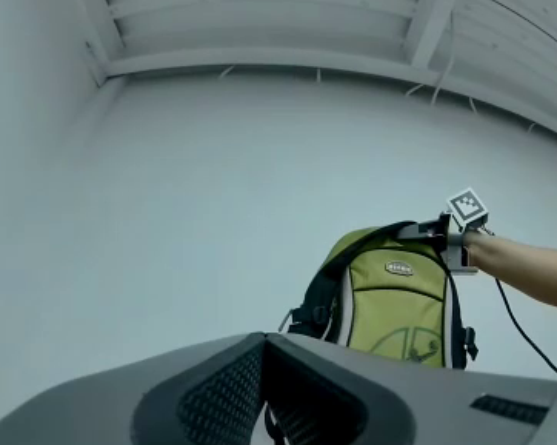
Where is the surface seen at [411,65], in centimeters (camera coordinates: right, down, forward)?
(73.9, -85.9, 103.7)

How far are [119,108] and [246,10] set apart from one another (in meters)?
0.91

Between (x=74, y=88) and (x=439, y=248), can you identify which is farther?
(x=74, y=88)

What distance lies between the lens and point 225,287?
28.32 inches

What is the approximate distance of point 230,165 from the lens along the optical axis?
0.93 metres

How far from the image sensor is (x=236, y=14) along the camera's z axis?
100.9 centimetres

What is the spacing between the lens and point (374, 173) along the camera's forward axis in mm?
943

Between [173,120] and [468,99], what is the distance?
1.90 meters

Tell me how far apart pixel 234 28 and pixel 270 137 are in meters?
0.75

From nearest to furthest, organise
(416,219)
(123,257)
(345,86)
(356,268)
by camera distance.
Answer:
1. (356,268)
2. (123,257)
3. (416,219)
4. (345,86)

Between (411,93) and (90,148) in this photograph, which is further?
(411,93)

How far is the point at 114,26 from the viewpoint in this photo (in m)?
0.95

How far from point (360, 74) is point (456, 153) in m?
0.73

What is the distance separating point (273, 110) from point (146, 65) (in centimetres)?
82.3

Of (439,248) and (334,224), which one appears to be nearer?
(439,248)

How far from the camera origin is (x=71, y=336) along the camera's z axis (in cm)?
58.9

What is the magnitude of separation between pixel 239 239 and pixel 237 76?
1.02 metres

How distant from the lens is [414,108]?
116.1cm

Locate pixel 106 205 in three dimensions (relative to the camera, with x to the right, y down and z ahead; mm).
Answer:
(-710, -70, 823)

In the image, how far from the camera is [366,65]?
1.07 metres

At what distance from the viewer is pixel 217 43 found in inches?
42.08

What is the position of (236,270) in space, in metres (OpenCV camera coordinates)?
(-0.139, 0.158, 0.746)

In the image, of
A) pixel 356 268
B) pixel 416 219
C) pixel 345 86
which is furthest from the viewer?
pixel 345 86
